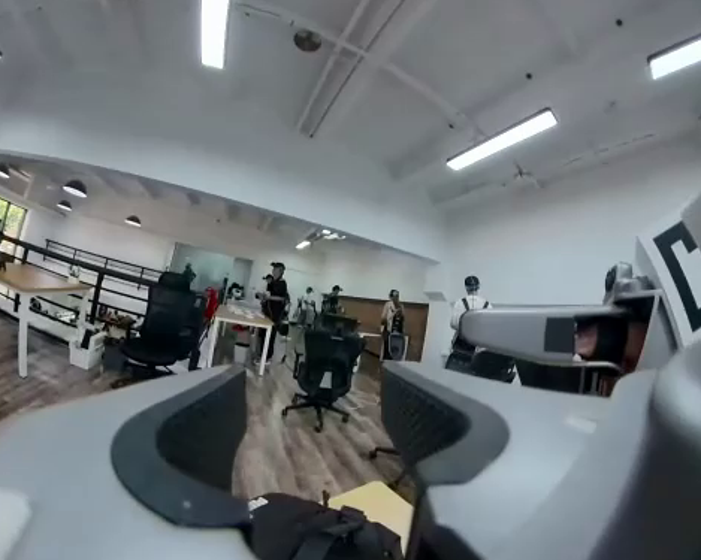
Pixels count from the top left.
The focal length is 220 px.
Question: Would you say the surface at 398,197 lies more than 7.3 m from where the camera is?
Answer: nope

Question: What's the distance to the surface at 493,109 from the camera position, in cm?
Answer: 198.7 cm

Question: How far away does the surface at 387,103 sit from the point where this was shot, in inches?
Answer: 88.1 in

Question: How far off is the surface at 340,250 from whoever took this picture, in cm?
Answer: 587.2 cm

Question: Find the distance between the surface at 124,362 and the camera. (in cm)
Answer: 160.4 cm

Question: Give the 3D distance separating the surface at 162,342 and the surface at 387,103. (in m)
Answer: 3.646 m

